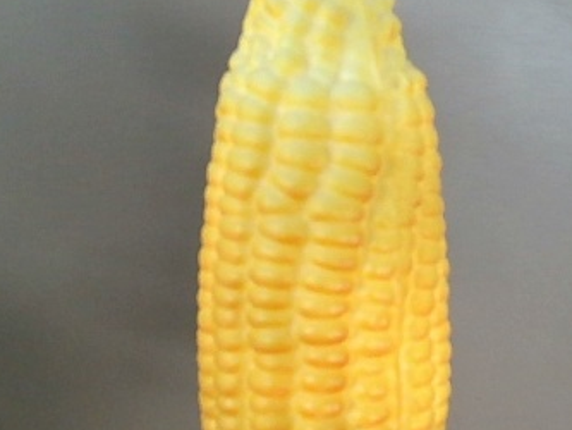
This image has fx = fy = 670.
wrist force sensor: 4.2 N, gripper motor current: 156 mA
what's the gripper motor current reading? The gripper motor current is 156 mA.
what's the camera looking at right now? A close-up of a yellow corn cob, paler toward the top, against a plain grey background.
Tell me if the point at (98, 31) is beyond 25 inches from the camera. Answer yes or no. No
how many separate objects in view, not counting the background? Just one
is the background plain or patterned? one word Plain
